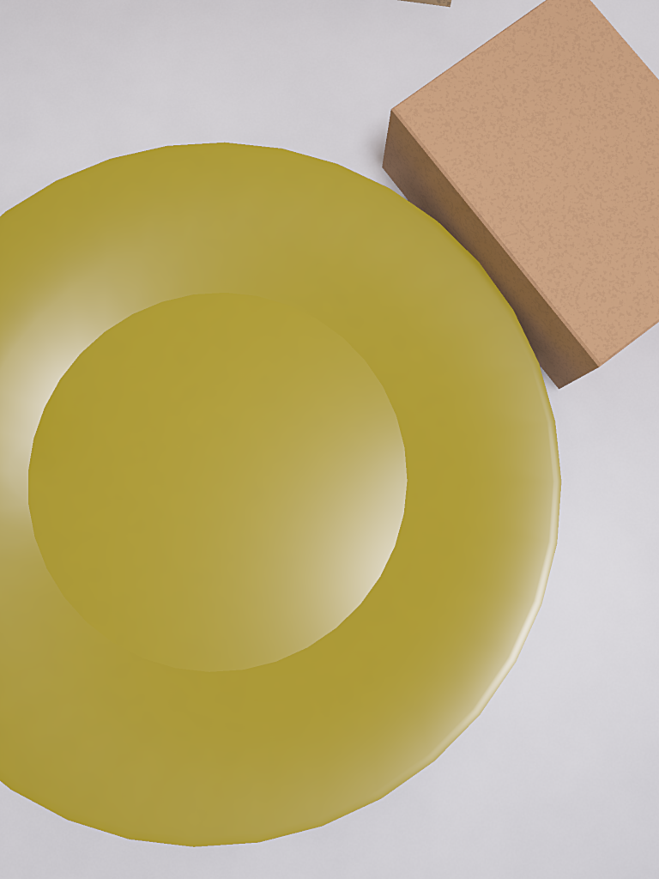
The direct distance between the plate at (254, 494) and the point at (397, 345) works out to 7.5 cm.
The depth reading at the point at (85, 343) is 24.6 cm.
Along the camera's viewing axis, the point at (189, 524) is 23.9 cm out.
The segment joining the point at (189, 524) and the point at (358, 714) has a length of 8.8 cm.
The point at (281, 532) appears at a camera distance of 23.9 cm.
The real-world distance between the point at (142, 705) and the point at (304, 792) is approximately 6.2 cm.
